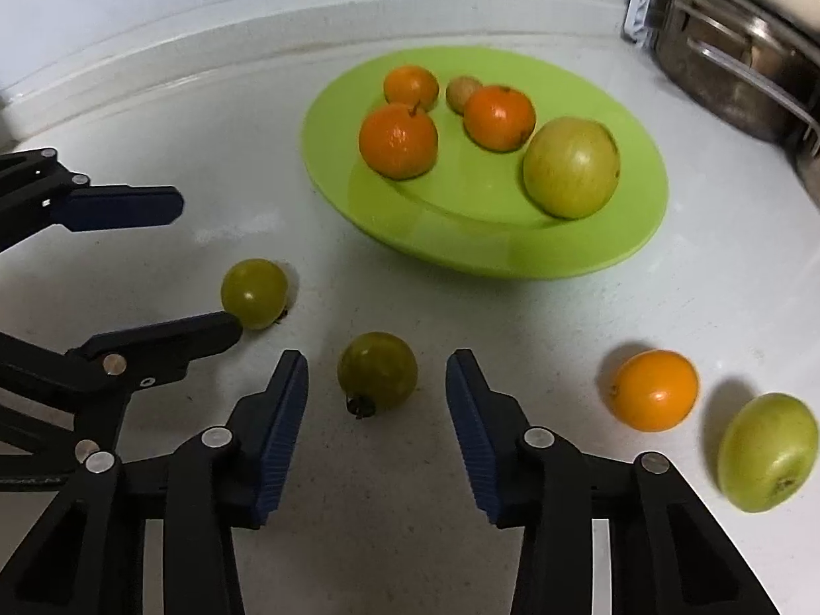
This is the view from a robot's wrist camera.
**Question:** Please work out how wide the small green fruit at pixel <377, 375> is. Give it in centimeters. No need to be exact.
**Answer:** That'd be about 3 centimeters.

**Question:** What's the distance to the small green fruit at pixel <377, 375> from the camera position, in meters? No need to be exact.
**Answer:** Roughly 0.13 meters.

